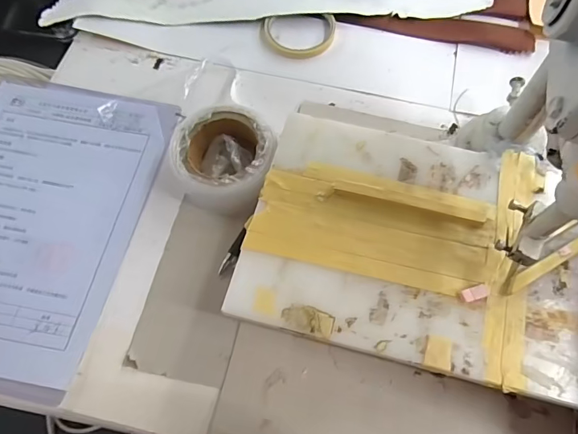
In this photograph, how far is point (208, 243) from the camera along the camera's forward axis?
42.0 cm

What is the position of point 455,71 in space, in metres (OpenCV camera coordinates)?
(0.200, -0.173, 0.490)

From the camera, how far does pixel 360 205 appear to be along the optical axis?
0.365 m

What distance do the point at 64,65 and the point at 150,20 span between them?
0.376 feet

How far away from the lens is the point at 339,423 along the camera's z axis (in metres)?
0.364

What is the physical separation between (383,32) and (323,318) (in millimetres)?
369

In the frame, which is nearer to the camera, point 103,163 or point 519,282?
point 519,282

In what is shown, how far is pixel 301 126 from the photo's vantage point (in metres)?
0.399

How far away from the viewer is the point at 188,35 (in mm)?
524

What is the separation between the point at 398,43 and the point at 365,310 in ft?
1.125

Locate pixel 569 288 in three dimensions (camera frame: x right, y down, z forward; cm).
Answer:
(22.7, 5.8, 33.1)

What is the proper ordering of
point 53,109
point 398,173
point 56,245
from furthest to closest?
point 53,109 → point 56,245 → point 398,173

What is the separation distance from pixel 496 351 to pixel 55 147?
471mm

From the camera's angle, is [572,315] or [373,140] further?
[373,140]

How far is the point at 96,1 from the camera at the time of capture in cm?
54.0

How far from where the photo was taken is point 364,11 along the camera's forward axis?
51.8 cm

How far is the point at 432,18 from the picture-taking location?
0.517m

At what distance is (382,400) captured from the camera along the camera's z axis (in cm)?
37.0

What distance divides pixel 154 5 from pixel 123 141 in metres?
0.190

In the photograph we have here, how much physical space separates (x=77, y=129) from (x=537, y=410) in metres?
0.533

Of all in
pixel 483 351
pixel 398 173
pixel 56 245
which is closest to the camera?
pixel 483 351

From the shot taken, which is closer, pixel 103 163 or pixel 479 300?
pixel 479 300

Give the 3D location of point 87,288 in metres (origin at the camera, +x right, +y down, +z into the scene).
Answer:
(-0.188, 0.066, 0.410)
